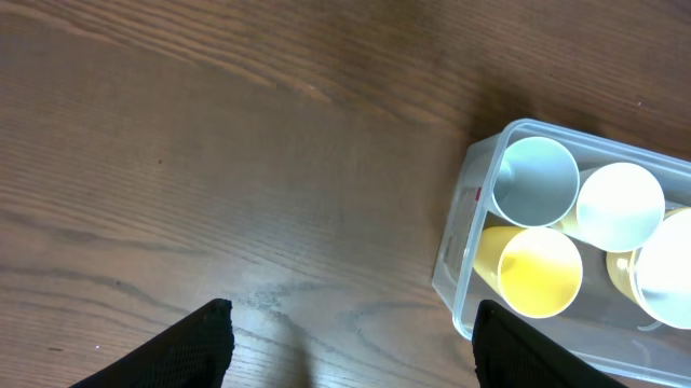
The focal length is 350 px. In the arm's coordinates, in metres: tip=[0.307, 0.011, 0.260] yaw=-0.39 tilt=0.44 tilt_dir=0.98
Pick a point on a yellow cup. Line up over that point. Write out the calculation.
Yellow cup: pixel (529, 264)
Going straight down, the gripper lands at: (322, 219)
Offset right in the picture ≈ 0.191 m
Offset up in the picture ≈ -0.035 m
Picture right, in the arm's axes = (cos(yaw), sin(yaw)) = (cos(-0.39), sin(-0.39)) = (0.925, -0.380)
Picture up, in the arm's axes = (-sin(yaw), cos(yaw)) = (0.380, 0.925)
Move = offset right × picture right + offset up × picture up = 0.191 × (0.925, -0.380) + (-0.035) × (0.380, 0.925) = (0.163, -0.105) m
Goal = tip + move = (0.307, 0.011) + (0.163, -0.105) = (0.470, -0.094) m
Distance to move = √(0.163² + (-0.105)²) = 0.194 m
Lined up before moving (within 0.02 m)? 0.194 ≥ 0.02, so no
